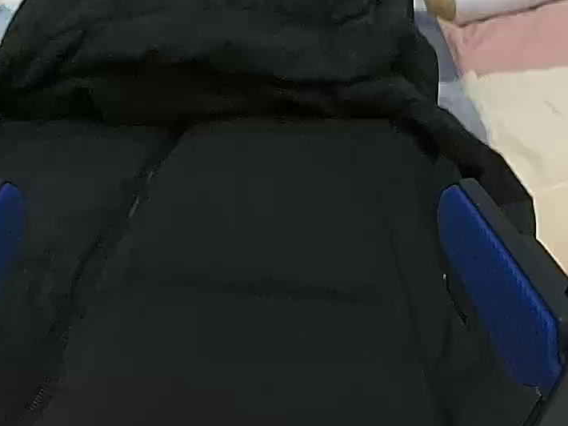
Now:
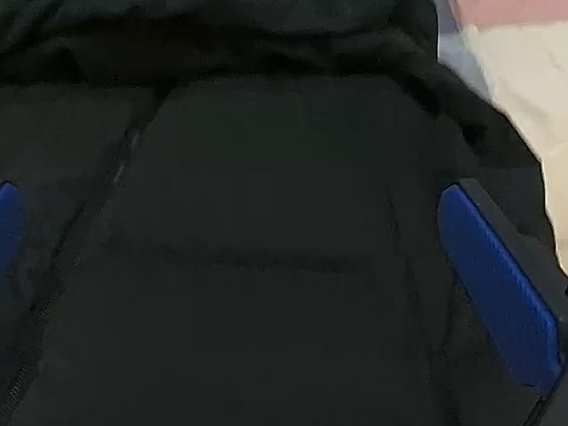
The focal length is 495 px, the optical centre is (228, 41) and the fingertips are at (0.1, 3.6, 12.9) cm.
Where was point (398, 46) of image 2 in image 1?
[400, 93]
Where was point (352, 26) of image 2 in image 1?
[357, 73]
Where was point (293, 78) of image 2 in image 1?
[301, 122]
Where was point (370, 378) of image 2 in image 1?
[371, 395]
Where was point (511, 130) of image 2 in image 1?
[507, 170]
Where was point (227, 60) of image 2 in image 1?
[238, 104]
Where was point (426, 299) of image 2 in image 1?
[424, 325]
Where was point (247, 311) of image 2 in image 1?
[257, 334]
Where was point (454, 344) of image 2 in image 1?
[448, 367]
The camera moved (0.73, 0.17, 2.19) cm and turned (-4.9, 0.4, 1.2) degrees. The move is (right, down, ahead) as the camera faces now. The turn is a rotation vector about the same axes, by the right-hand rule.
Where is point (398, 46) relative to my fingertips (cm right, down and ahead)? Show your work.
Match in image 1: (400, 93)
Lens distortion: small
Without the rotation = (400, 93) rotated by (4.9, -0.4, -1.2) degrees = (396, 47)
Shift in x = 396 - 398 = -2 px, too small to triangulate
Depth ≈ 36.3 cm
Right of the camera ≈ 13.0 cm
Down from the camera ≈ 0.4 cm
From the fingertips = (right, down, depth) - fingertips = (13.0, 0.4, 36.3) - (0.1, 3.6, 12.9) = (12.9, -3.2, 23.4) cm
Would closing now pinch that exact spot? no
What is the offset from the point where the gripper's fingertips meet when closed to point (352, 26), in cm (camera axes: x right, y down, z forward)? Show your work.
Match in image 1: (357, 73)
Lens distortion: small
Without the rotation = (357, 73) rotated by (4.9, -0.4, -1.2) degrees = (353, 28)
Shift in y = 28 - 26 = 2 px, too small to triangulate
Depth ≈ 37.3 cm
Right of the camera ≈ 9.5 cm
Down from the camera ≈ -1.2 cm
From the fingertips = (right, down, depth) - fingertips = (9.5, -1.2, 37.3) - (0.1, 3.6, 12.9) = (9.4, -4.8, 24.4) cm
Would closing now pinch that exact spot? no
